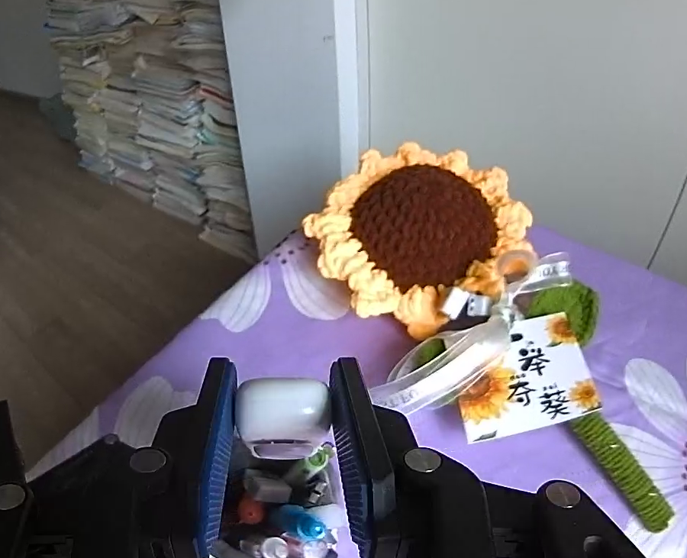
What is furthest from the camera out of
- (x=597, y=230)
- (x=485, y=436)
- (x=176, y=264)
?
(x=176, y=264)

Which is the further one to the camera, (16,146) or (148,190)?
(16,146)

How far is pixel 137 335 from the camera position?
3.310 feet

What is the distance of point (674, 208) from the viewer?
556 millimetres

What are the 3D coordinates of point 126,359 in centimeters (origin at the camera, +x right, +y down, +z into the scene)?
(-47.7, 18.5, 95.6)

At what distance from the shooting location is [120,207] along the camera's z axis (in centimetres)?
136.4

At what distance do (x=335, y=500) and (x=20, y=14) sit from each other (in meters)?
2.618

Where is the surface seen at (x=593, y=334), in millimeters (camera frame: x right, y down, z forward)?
(223, 51, 374)

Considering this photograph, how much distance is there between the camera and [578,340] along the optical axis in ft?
1.203

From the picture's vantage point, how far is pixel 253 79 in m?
0.748

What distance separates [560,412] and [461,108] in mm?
496

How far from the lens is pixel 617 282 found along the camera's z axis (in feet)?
1.394

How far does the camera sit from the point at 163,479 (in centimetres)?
7.2

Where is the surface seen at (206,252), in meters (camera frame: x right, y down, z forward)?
(-0.364, -0.070, 1.214)

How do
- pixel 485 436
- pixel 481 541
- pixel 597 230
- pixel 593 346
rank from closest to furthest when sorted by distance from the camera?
pixel 481 541
pixel 485 436
pixel 593 346
pixel 597 230

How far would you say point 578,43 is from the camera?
0.498 m

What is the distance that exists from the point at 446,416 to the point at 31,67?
2.649 meters

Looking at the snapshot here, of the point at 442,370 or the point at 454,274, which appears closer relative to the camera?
the point at 442,370

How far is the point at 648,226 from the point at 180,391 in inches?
25.89

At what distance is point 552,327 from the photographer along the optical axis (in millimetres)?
345

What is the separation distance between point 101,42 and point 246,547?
1304mm

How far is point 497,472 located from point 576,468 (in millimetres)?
64

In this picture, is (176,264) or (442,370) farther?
(176,264)
